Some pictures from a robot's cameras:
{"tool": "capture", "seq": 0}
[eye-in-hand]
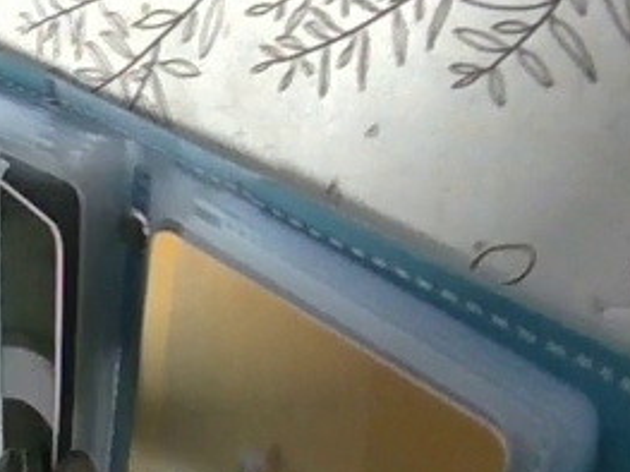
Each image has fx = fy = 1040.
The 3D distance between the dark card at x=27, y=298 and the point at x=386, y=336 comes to 6.2 centimetres.
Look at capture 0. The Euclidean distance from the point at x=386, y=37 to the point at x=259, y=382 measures 4.5 centimetres.
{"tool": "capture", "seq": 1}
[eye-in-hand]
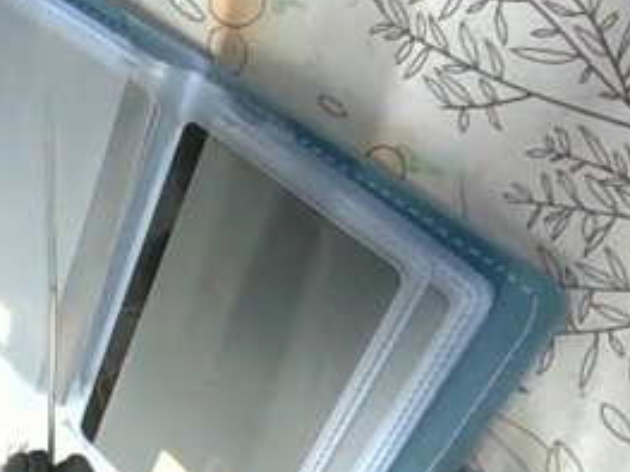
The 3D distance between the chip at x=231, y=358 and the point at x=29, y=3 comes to 8.7 centimetres.
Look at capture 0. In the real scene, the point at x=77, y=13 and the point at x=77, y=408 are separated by 5.9 centimetres, point to point.
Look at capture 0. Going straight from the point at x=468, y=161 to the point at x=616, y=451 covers 3.2 centimetres.
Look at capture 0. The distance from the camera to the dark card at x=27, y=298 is 15.6 centimetres.
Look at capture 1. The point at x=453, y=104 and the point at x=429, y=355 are 4.2 centimetres apart.
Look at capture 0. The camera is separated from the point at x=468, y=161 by 11.4 centimetres.
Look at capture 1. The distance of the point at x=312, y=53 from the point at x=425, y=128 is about 2.5 centimetres.
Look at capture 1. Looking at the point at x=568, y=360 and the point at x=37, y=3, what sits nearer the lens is the point at x=568, y=360.
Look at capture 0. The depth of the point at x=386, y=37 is 11.7 centimetres.
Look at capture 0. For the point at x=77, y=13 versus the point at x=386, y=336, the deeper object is the point at x=77, y=13.
